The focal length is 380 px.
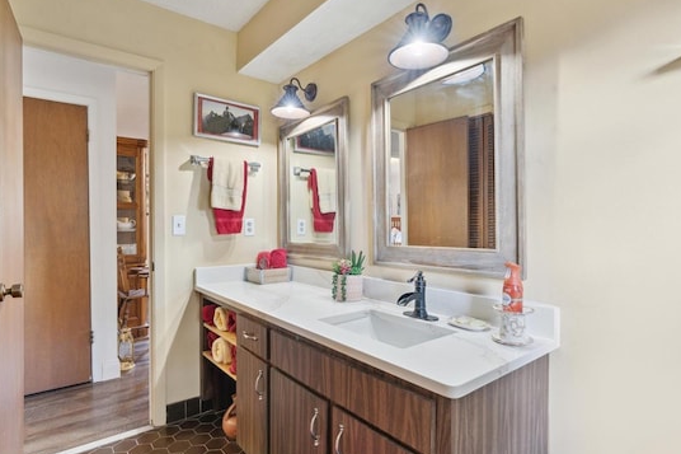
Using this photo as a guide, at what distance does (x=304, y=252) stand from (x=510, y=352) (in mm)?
1486

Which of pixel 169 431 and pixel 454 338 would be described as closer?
pixel 454 338

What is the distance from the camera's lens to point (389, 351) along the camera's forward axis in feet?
3.58

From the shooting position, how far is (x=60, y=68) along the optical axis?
104 inches

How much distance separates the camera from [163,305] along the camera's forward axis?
7.21ft

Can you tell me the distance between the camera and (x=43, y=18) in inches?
73.5

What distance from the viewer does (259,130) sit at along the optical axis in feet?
8.40

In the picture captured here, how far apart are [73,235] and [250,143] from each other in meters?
1.49

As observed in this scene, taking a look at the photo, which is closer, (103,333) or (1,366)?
(1,366)

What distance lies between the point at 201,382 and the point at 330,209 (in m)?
1.36

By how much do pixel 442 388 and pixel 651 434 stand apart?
0.69 metres

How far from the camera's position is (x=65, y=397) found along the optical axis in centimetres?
257

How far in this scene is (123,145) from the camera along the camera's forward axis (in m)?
4.27

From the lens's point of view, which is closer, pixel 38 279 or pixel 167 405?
pixel 167 405

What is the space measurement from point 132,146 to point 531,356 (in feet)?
14.9

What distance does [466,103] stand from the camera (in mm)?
1513

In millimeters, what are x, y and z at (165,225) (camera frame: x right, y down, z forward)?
(-1013, -6, 2189)

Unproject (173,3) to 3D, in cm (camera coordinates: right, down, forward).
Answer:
(-95, -127, 216)

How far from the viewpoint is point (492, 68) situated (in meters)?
1.42

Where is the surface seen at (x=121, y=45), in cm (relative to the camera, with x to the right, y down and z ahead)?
(-120, -100, 209)

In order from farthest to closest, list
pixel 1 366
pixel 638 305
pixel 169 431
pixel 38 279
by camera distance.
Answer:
pixel 38 279 → pixel 169 431 → pixel 1 366 → pixel 638 305

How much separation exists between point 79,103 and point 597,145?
3.17m

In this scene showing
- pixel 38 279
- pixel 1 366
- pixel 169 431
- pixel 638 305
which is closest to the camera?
pixel 638 305
